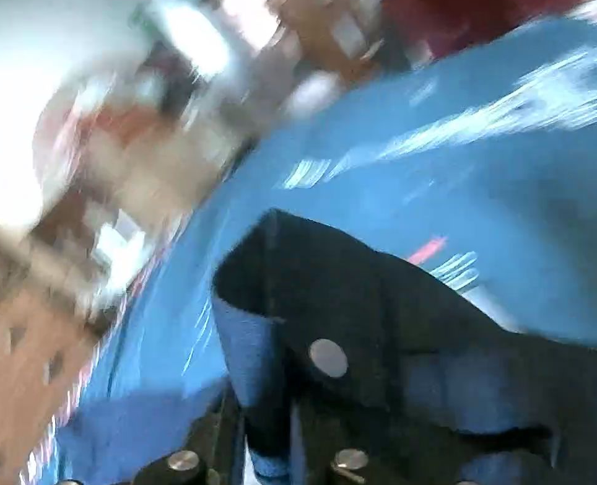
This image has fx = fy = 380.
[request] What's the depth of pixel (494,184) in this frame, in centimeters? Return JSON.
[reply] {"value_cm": 40.5}
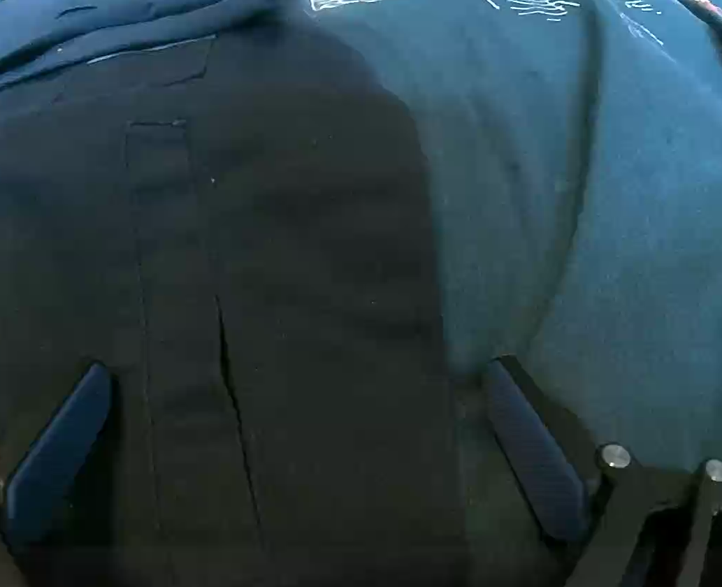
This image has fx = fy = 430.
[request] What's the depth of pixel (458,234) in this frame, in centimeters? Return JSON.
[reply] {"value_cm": 11.8}
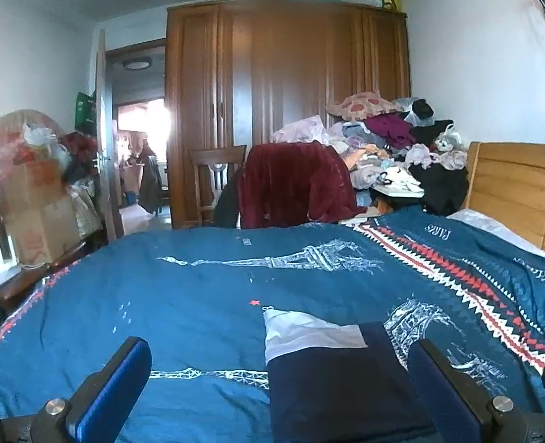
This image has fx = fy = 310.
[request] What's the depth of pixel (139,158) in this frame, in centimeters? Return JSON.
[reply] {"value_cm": 512.0}
